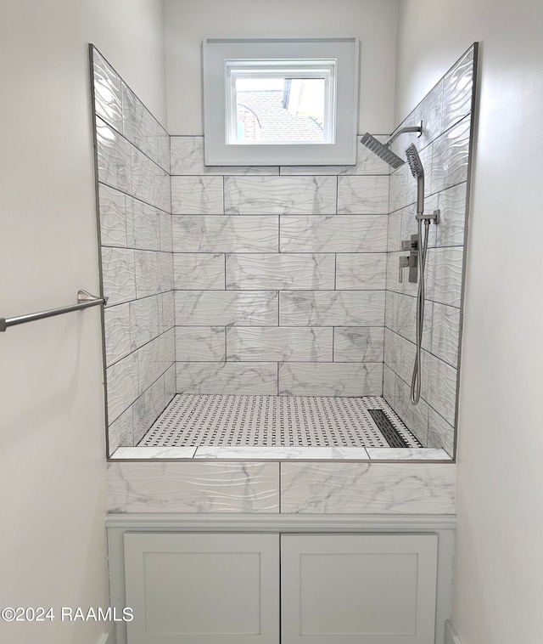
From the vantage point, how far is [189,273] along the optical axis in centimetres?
254

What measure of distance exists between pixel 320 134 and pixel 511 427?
183cm

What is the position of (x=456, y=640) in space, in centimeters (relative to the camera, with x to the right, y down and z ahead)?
(60, 104, 157)

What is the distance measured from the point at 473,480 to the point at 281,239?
1503 mm

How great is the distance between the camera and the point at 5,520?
3.25 ft

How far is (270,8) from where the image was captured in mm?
2342

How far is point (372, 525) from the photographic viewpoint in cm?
163

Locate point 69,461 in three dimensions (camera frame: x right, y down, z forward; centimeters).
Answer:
(-55, 38, 130)

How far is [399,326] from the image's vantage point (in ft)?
7.45

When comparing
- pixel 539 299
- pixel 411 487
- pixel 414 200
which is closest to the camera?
pixel 539 299

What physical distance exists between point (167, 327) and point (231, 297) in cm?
37

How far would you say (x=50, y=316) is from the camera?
41.9 inches

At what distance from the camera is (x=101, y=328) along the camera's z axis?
1526 mm

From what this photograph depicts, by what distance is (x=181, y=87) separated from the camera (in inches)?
95.3

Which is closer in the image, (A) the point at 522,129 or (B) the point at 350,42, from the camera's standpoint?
(A) the point at 522,129

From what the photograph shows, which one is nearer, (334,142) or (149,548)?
(149,548)

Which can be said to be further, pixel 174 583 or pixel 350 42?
pixel 350 42

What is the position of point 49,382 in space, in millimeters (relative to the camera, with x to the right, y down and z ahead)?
(-543, 149, 1181)

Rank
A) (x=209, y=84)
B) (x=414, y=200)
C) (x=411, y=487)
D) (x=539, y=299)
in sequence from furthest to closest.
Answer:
(x=209, y=84), (x=414, y=200), (x=411, y=487), (x=539, y=299)

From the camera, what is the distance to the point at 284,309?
257 centimetres

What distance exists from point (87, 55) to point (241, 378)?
5.47 feet

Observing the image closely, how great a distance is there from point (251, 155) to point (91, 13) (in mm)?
1103

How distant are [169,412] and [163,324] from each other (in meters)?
0.42
